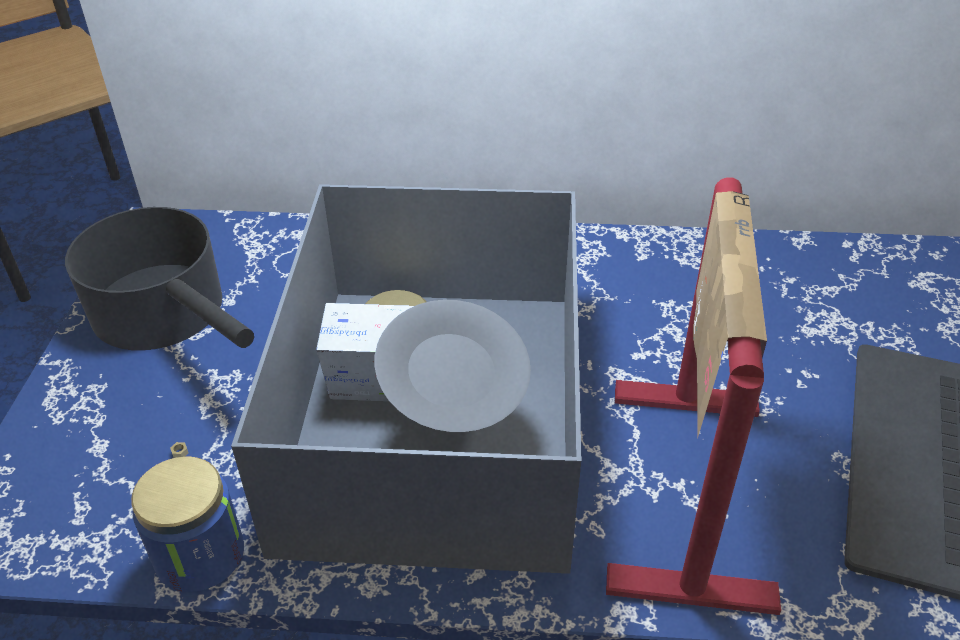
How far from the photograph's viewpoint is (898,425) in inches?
40.18

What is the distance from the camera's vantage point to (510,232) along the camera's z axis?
3.685 ft

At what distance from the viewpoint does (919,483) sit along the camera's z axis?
96.2 cm

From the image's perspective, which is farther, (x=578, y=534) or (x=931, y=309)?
(x=931, y=309)

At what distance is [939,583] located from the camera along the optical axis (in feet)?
2.872

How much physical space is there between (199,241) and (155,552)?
1.575 feet

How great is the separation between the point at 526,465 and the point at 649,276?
50.8 cm

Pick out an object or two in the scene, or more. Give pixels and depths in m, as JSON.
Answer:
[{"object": "jar", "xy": [187, 523], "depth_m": 0.824}]

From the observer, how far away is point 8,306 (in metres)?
2.288

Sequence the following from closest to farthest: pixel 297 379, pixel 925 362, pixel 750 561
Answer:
pixel 750 561
pixel 297 379
pixel 925 362

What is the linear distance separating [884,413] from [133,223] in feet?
3.081

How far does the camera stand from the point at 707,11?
3.804ft

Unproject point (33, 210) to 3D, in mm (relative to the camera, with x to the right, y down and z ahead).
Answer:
(-1239, -304, 2589)

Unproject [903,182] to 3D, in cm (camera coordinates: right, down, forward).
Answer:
(59.1, -19.2, 130.2)

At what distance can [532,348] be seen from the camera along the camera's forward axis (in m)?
1.129

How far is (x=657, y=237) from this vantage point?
1.296m

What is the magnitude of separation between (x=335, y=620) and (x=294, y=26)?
753 millimetres
